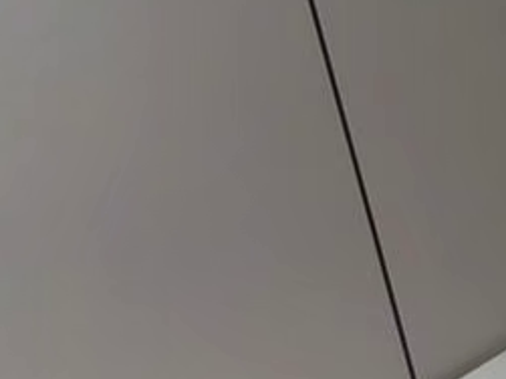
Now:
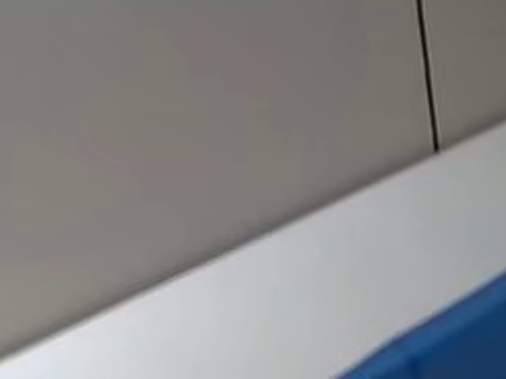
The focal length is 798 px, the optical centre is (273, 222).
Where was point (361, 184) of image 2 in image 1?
out of view
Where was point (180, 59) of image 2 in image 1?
[146, 339]
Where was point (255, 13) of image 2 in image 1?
[218, 287]
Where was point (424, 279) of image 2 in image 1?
out of view
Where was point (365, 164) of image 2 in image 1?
out of view
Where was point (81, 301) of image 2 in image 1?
out of view
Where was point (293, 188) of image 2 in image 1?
out of view
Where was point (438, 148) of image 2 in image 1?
out of view
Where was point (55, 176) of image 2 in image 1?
out of view
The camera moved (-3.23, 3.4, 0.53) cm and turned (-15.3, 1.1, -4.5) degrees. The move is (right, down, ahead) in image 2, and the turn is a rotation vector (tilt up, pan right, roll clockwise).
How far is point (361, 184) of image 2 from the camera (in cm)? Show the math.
Match in image 1: out of view, so can't triangulate
Depth ≈ 60.9 cm
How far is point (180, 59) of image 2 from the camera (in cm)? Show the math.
Match in image 1: (146, 339)
Lens distortion: small
Corrected for the turn = (146, 339) rotated by (15.3, -1.1, 4.5) degrees = (130, 114)
Disparity in y = 114 - 59 = 55 px
Pixels from centre = 114 - 222 = -108 px
Depth = (focal length × move down - pixels from centre × move ahead) / disparity = (798 × 3.4 - (-108) × 0.53) / 55 = (2713.2 - (-57.24)) / 55 = 2770.44 / 55 = 50.4 cm
